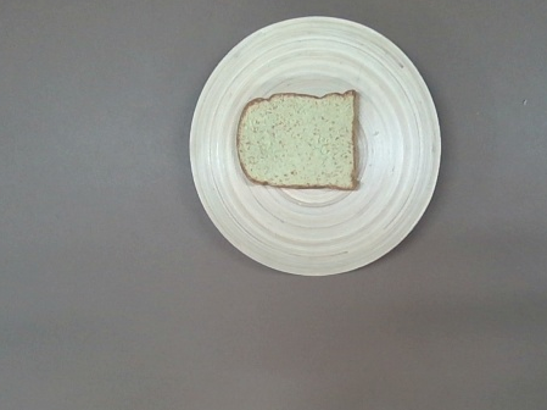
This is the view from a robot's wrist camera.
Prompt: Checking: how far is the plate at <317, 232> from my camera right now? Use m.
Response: 0.603 m.

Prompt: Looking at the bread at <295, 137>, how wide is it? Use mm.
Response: 144 mm.

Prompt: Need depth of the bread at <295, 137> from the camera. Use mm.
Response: 573 mm.

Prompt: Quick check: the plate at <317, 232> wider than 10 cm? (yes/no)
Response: Yes.

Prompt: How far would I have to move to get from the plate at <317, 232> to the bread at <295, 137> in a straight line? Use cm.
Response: 12.0 cm.

